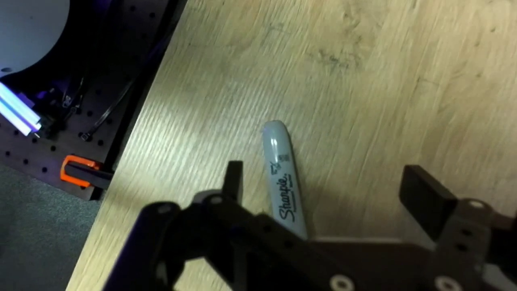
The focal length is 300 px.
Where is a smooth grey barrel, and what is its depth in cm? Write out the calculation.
Pixel: (285, 182)
Opposite edges: (268, 183), (296, 178)
Size in pixels = √((296 - 268)² + (183 - 178)²) = 28 px
Actual size ≈ 2.1 cm
Distance from the camera = focal length × actual size / size in pixels = 300 × 2.1 / 28 = 22.5 cm
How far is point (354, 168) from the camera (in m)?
0.219
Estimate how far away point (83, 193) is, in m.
0.312
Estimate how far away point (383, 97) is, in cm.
22.2
